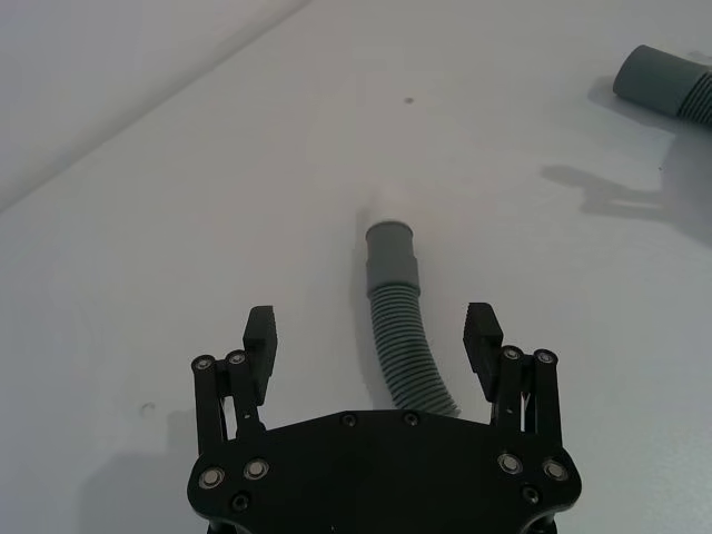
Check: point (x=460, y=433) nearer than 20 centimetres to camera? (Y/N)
Y
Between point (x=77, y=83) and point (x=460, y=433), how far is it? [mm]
About 305 millimetres.
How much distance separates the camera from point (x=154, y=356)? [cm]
20.6 centimetres.
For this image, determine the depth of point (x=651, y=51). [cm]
It's about 25.4 centimetres away.
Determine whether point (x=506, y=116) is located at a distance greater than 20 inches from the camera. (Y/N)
N
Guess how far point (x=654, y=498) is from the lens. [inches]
About 6.4 inches.
